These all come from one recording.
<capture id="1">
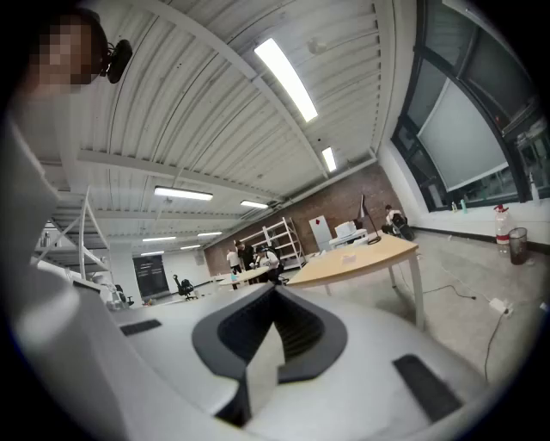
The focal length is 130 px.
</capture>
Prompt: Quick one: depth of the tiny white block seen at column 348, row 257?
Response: About 0.96 metres.

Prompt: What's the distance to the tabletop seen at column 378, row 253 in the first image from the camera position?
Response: About 0.84 metres.

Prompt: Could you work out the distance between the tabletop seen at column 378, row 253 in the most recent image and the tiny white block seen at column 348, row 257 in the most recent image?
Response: About 0.24 metres.

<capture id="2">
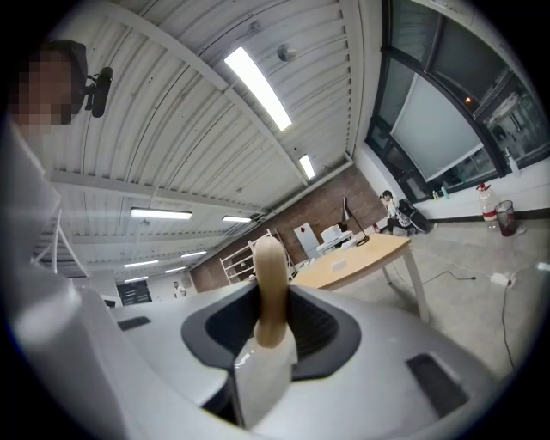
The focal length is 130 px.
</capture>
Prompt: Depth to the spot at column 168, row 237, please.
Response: About 3.38 metres.

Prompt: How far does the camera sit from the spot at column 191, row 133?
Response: About 1.43 metres.

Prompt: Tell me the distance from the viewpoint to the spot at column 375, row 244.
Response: About 0.90 metres.

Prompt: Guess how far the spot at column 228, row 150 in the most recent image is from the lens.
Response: About 2.03 metres.

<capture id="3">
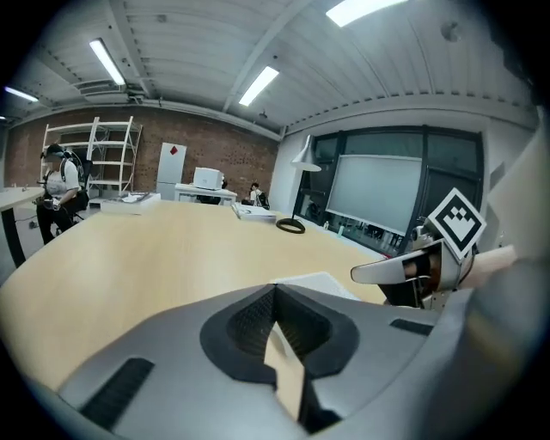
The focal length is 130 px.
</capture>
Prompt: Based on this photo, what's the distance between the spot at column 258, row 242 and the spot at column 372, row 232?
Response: About 2.46 metres.

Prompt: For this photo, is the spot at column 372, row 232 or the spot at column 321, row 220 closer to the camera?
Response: The spot at column 372, row 232.

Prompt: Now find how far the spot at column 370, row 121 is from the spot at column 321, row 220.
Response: About 2.29 metres.

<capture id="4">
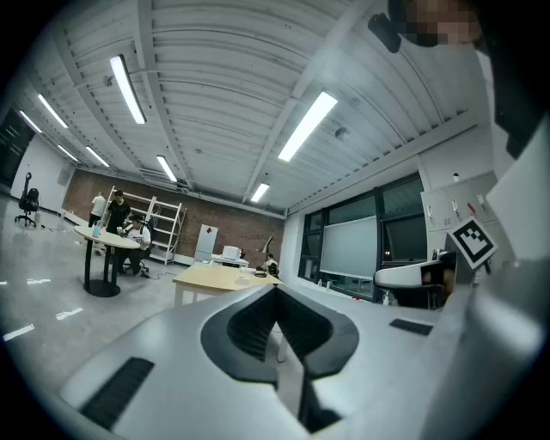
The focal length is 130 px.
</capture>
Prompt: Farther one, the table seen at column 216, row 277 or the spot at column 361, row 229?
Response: The spot at column 361, row 229.

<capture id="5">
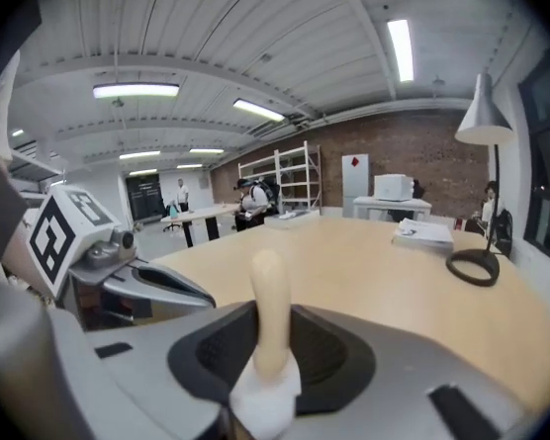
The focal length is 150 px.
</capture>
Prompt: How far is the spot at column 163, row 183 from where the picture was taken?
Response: About 5.57 metres.

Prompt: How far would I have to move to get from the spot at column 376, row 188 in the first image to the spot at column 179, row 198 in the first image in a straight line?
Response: About 6.09 metres.

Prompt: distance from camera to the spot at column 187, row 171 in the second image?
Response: About 1.95 metres.

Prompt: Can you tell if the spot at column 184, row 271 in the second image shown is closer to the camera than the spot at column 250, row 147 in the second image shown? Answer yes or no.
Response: No.

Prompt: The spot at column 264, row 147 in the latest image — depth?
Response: About 5.22 metres.

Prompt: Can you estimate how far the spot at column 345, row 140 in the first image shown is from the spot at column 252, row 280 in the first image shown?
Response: About 3.94 metres.

